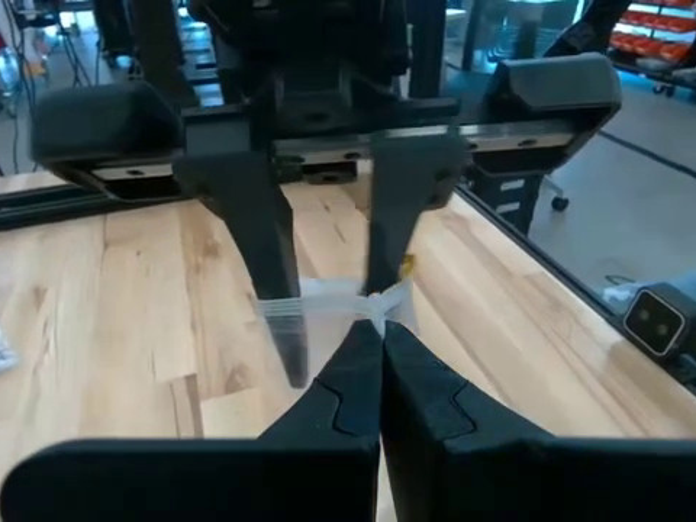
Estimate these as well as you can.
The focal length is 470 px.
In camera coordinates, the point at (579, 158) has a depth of 236.0 centimeters.
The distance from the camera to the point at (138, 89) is 14.8 centimeters.
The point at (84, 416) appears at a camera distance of 34.9 centimeters.
